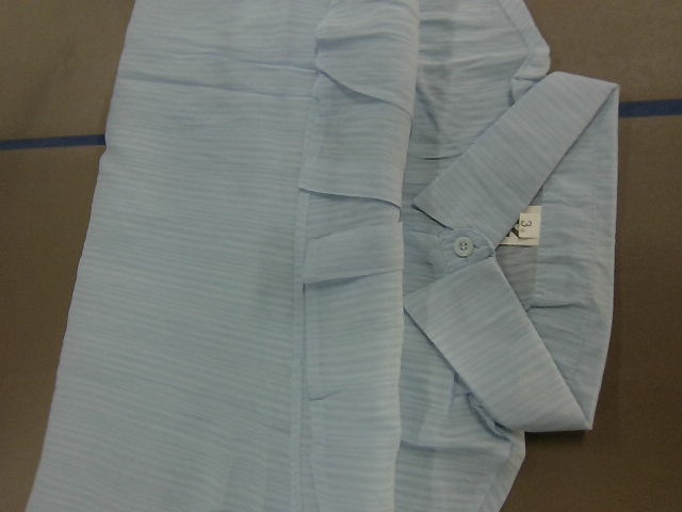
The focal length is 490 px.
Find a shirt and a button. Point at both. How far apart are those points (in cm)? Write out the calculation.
Shirt: pixel (306, 328), depth ≈ 32.9 cm
Button: pixel (463, 244), depth ≈ 30.7 cm
Offset across the image ≈ 11.3 cm
Depth offset = 32.9 - 30.7 = 2.2 cm
Distance = √(offset across the image² + depth offset²) = √(11.3² + 2.2²) = 11.5 cm
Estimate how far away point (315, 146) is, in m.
0.35
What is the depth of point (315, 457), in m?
0.31
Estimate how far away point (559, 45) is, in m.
0.31
